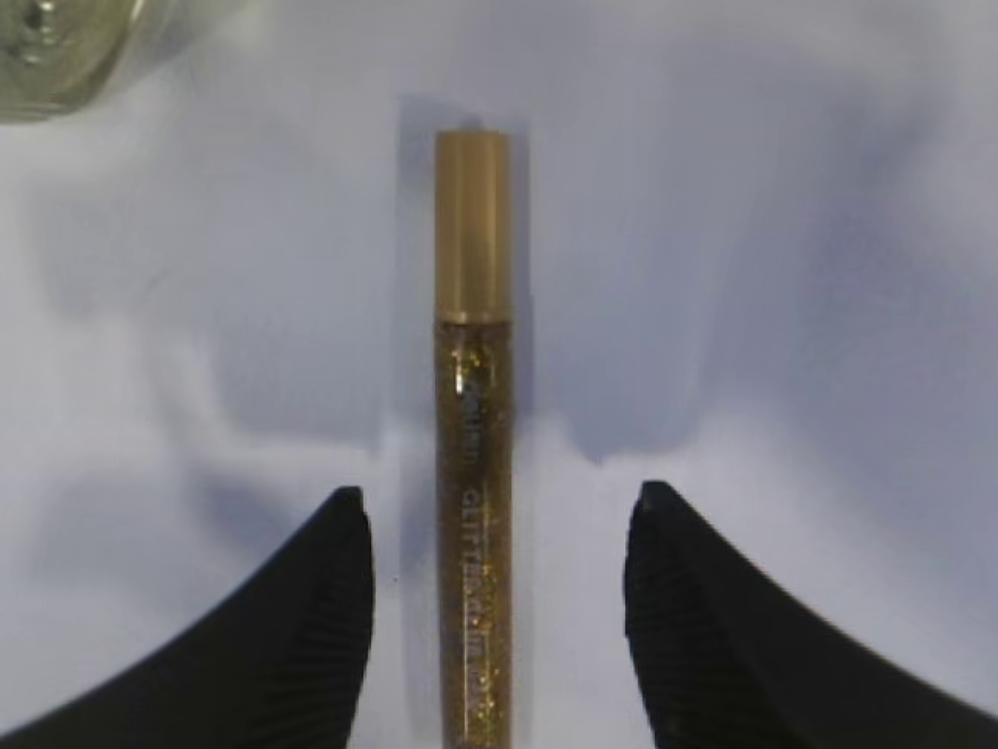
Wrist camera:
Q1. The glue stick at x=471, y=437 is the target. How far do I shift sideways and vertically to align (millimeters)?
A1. left by 4 and up by 2

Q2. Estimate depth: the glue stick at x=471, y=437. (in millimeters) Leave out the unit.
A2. 136

